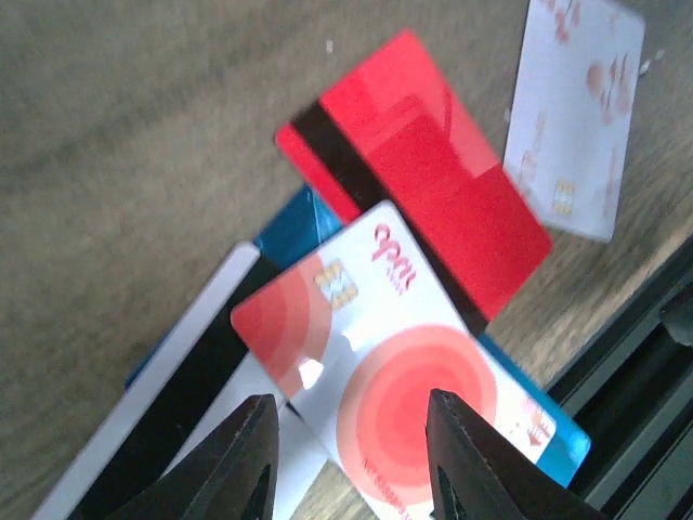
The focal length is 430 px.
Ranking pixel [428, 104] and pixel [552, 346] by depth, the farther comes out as pixel [552, 346].
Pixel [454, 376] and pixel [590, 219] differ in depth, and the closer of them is pixel [454, 376].
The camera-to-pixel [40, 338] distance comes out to 9 cm.
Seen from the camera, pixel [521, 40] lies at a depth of 14 cm.
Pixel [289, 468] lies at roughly 11 cm from the camera.
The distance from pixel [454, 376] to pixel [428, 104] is 8 cm.
